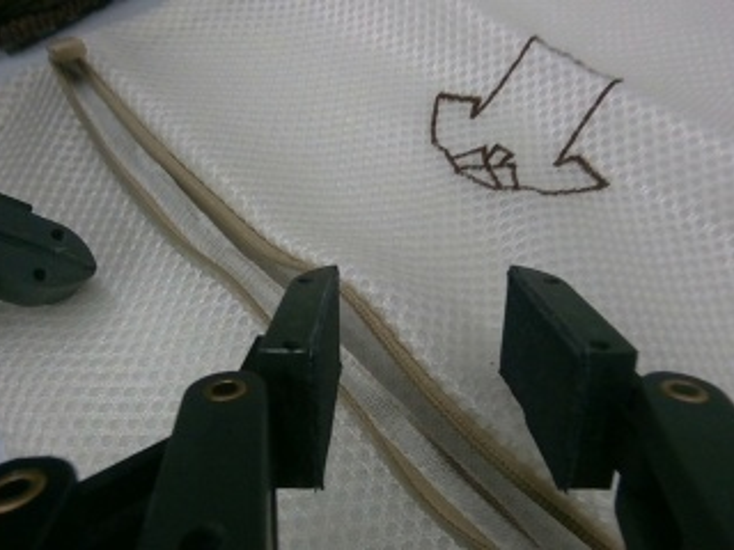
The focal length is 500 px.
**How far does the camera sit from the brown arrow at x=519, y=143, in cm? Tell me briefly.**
Maybe 15.5 cm.

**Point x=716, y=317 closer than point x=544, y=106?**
yes

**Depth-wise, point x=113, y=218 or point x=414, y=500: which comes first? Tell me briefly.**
point x=414, y=500

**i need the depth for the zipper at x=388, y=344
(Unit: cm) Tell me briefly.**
It's 12.1 cm away.

